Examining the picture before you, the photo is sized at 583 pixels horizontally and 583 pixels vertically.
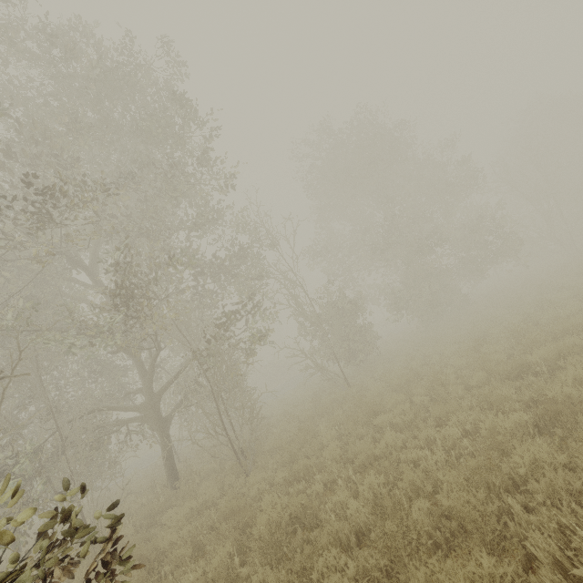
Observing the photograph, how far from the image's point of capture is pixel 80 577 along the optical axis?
6762 mm

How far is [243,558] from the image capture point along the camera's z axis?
212 inches

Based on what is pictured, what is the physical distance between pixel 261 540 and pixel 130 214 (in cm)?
1054

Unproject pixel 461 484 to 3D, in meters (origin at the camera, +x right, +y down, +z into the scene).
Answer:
(2.47, 2.80, 4.24)

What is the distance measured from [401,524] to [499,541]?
4.28 feet

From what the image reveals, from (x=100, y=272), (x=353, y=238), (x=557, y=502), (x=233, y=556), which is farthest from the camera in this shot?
(x=353, y=238)

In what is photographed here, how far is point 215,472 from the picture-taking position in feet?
36.1

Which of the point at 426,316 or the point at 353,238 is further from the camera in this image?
the point at 353,238

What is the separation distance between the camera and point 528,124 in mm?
33812

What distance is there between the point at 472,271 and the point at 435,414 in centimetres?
1771

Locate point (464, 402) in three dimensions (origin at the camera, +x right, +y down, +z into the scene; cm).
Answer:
(413, 265, 697)

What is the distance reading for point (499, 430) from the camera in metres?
5.10

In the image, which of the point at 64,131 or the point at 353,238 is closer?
the point at 64,131

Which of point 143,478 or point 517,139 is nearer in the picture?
point 143,478

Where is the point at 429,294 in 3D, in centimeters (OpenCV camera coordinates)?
(881, 20, 1861)

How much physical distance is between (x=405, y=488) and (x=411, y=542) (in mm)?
727

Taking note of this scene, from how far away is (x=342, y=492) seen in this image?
540cm

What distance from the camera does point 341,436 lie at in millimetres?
9156

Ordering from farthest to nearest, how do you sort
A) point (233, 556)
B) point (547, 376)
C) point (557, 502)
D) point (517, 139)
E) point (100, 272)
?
point (517, 139)
point (100, 272)
point (547, 376)
point (233, 556)
point (557, 502)

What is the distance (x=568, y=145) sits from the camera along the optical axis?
32.6 m

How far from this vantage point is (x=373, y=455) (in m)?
6.53

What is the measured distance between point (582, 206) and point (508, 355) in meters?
24.3
